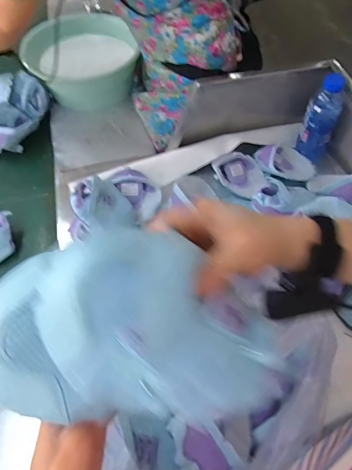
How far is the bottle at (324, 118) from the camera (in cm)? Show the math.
Edge pixels: (339, 74), (305, 156)
True span ≈ 20.5 cm
Apparent span = √((339 - 305)² + (156 - 74)²) = 89 px
Focal length ≈ 370 px
Distance = focal length × true span / apparent span = 370 × 20.5 / 89 = 85.2 cm
